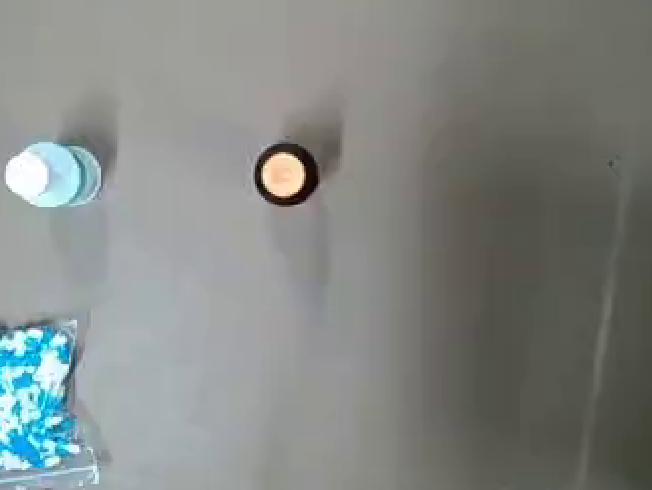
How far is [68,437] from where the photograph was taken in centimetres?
60.9

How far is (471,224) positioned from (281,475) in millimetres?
253

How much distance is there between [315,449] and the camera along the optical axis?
2.027 ft

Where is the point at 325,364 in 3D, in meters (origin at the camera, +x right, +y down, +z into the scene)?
(-0.001, 0.096, 0.613)

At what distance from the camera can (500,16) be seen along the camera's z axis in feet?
1.950

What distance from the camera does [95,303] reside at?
60.7 cm

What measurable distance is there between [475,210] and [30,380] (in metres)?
0.373

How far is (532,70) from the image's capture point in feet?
1.961

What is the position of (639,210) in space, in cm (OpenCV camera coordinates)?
(24.8, -2.7, 60.7)

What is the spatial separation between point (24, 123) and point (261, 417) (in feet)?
0.976

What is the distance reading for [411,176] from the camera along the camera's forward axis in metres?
0.603

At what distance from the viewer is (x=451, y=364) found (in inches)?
24.18

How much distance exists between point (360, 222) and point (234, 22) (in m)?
0.182

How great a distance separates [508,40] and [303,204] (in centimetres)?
20.4

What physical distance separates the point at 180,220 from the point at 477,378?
268 millimetres

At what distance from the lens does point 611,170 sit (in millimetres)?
604

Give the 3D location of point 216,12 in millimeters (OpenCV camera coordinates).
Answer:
(-84, -178, 592)

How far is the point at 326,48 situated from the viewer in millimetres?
595
